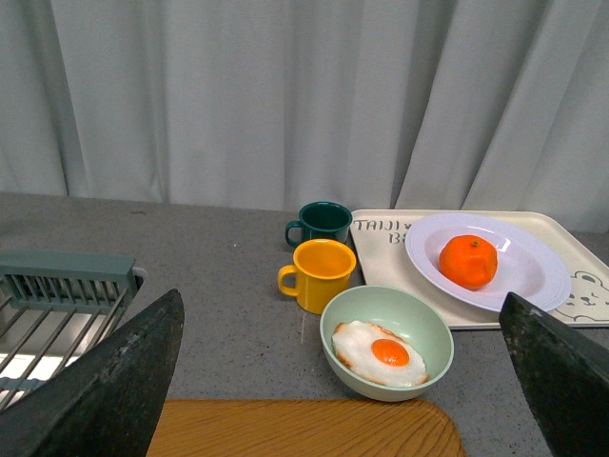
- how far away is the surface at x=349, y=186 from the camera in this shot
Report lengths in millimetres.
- 659 mm
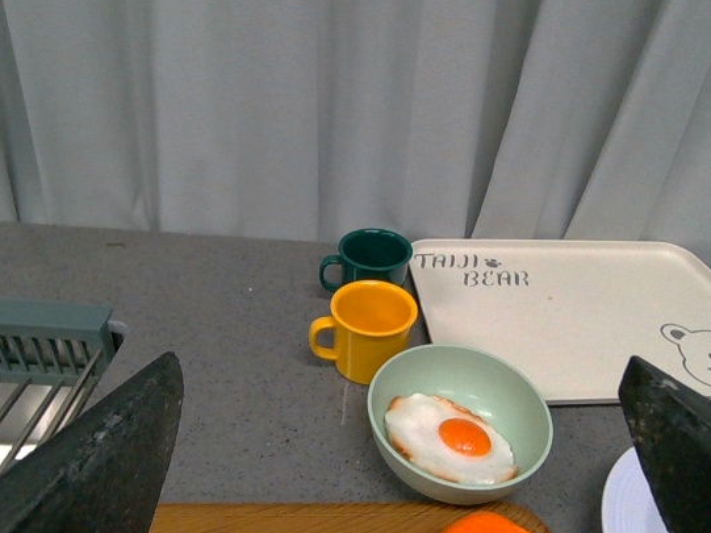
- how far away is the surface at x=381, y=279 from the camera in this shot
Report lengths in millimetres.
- 524 mm
